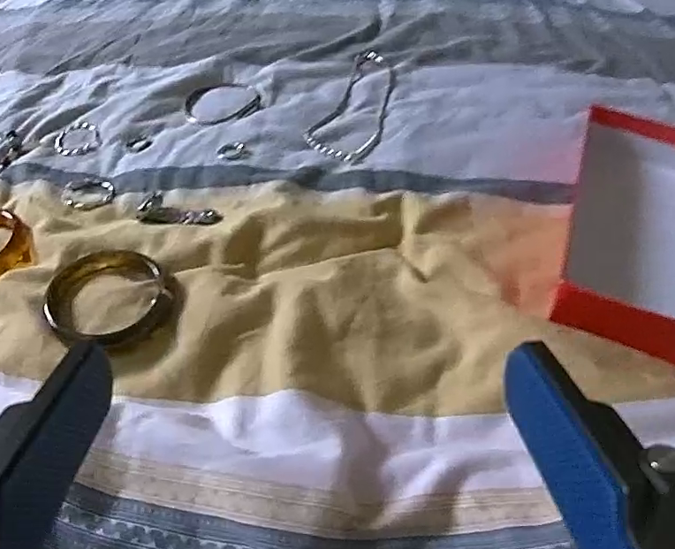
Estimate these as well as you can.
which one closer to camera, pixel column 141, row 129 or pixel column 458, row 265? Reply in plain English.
Looks like pixel column 458, row 265.
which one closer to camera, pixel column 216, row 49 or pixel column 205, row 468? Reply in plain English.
Looks like pixel column 205, row 468.
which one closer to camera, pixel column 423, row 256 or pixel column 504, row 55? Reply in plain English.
Looks like pixel column 423, row 256.
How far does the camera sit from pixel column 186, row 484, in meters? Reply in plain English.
Around 0.215 m.
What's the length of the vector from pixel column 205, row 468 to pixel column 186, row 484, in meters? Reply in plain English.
Approximately 0.011 m.
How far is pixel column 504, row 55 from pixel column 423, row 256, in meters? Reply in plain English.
It's about 0.320 m.
